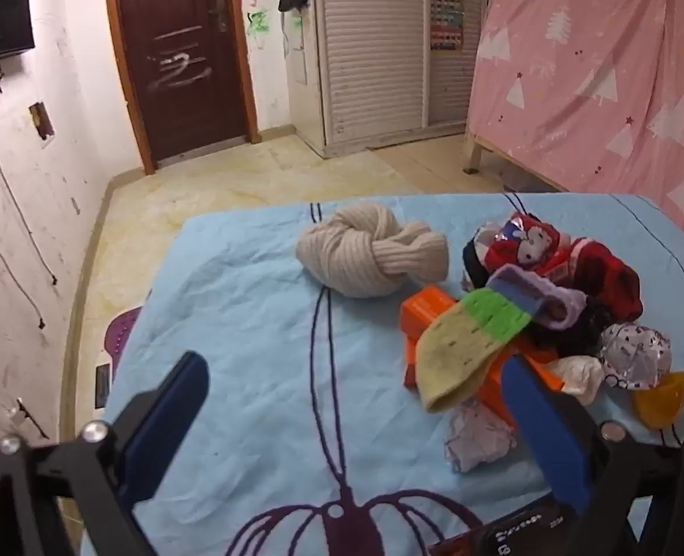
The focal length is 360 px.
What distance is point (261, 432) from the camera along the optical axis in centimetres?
17.5

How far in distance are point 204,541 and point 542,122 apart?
1769 mm

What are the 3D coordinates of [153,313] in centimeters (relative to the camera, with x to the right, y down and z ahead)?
(-14.2, 2.8, 24.2)

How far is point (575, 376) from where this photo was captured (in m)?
0.155

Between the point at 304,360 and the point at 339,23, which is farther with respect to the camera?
the point at 339,23

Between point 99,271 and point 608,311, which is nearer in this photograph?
point 608,311

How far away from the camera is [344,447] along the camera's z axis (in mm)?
168

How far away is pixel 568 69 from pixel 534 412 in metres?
1.669

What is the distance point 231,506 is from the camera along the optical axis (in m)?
0.145

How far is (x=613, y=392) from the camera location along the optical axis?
0.560ft

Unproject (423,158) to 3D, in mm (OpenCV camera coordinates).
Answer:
(510, -754, 2119)

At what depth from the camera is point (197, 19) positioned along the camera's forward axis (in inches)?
68.74

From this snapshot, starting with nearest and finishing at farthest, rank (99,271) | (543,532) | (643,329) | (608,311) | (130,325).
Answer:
(543,532) → (643,329) → (608,311) → (130,325) → (99,271)

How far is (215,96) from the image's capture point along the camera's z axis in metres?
2.151

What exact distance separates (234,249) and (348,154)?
2050mm

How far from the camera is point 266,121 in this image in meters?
2.430

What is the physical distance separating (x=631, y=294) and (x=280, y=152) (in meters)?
2.360

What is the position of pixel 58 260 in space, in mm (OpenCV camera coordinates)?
(-1184, -56, 1134)

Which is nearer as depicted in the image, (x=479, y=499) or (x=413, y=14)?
(x=479, y=499)

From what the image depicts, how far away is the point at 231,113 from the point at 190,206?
0.893 meters

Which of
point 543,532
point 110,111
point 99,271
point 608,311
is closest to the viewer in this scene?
point 543,532

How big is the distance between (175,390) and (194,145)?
264.9 centimetres

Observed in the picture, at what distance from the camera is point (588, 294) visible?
19.5 cm
